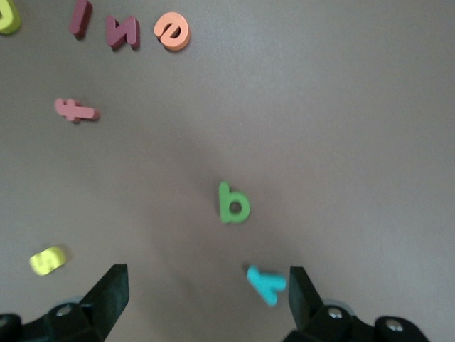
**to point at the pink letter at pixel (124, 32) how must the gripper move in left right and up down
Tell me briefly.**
2.8 in left and 6.4 in up.

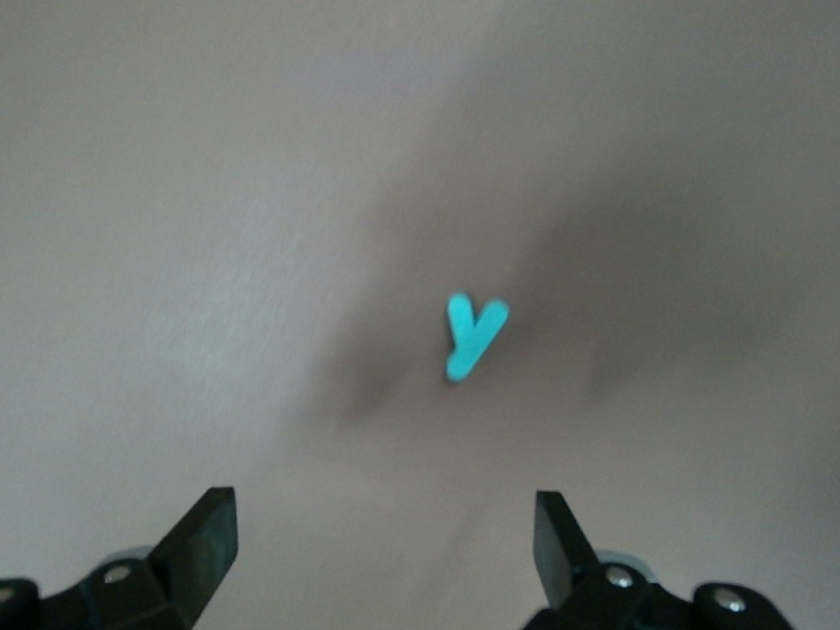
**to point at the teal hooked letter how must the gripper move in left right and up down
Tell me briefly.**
1.2 in right and 1.9 in up.

